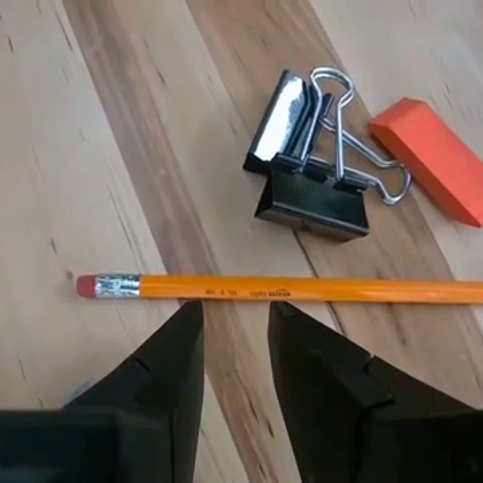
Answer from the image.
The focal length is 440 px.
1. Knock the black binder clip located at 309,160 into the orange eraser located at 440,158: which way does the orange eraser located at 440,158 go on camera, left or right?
right
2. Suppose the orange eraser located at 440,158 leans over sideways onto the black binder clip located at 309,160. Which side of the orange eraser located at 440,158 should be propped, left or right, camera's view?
left
